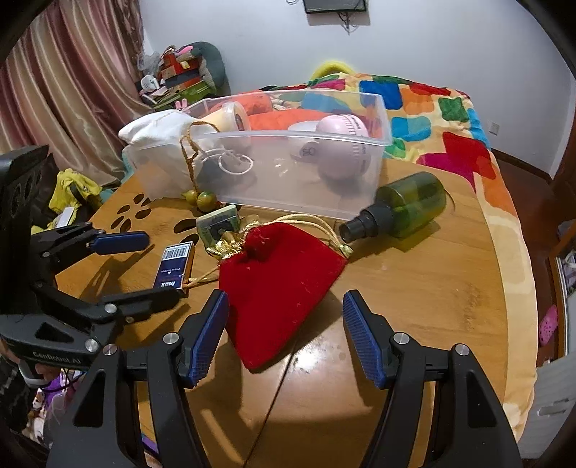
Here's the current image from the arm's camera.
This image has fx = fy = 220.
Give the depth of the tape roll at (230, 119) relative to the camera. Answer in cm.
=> The tape roll at (230, 119) sits about 23.4 cm away.
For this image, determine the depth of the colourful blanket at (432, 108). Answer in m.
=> Roughly 0.467 m from the viewpoint.
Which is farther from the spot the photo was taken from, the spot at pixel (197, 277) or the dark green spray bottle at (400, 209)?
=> Looks like the spot at pixel (197, 277).
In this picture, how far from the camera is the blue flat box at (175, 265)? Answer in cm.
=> It's 15.7 cm away.
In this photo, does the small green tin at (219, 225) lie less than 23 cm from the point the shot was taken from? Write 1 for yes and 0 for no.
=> 1
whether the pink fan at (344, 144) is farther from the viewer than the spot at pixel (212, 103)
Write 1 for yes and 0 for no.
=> 0
